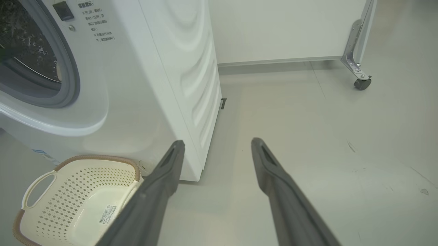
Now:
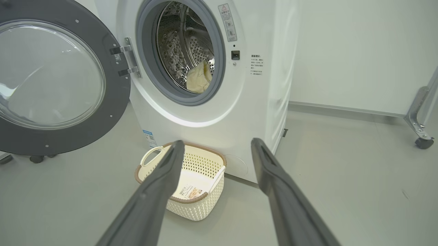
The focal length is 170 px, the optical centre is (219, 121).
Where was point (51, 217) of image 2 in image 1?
out of view
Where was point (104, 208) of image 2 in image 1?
out of view
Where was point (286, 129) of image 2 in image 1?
[224, 98]
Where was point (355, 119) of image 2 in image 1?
[294, 70]
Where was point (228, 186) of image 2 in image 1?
hidden
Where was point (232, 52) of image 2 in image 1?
[56, 6]
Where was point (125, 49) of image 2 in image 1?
out of view
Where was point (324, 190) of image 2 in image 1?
hidden
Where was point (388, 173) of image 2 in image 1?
[332, 124]
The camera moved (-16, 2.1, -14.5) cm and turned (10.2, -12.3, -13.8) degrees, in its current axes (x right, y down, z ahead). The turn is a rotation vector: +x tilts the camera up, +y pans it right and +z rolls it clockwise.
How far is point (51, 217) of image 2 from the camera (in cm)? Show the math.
Match in image 1: out of view, so can't triangulate
Depth by eye ≈ 59.1 cm
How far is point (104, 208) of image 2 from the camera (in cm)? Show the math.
Match in image 1: out of view, so can't triangulate
Depth by eye ≈ 60.8 cm
